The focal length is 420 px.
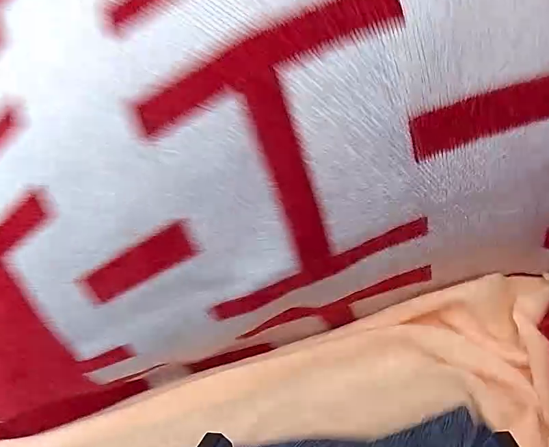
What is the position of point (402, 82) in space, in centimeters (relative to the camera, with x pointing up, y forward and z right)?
(5.3, 14.3, 4.3)

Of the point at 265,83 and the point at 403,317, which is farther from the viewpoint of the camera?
the point at 403,317

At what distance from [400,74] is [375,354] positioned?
14.9cm

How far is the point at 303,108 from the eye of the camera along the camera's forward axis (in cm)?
15.1

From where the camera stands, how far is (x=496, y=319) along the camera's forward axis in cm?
20.1

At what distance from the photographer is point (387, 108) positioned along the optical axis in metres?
0.151

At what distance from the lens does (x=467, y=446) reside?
17.2 centimetres

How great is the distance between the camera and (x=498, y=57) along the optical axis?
133 millimetres

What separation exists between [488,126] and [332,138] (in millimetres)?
63

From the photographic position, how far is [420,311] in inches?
8.62

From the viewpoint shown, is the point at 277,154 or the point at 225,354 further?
the point at 225,354

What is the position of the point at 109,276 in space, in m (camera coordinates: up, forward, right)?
(-0.022, 0.198, -0.082)

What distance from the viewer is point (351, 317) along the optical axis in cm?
23.2

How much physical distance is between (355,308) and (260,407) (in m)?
0.083

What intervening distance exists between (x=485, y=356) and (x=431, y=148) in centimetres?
11.5

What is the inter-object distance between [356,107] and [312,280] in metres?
0.092

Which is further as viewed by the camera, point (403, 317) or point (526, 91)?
point (403, 317)

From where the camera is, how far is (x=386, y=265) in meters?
0.206

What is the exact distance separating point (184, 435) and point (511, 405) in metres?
0.201

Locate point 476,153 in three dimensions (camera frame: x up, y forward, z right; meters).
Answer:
(0.033, 0.163, 0.082)

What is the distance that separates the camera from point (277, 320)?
0.226 m
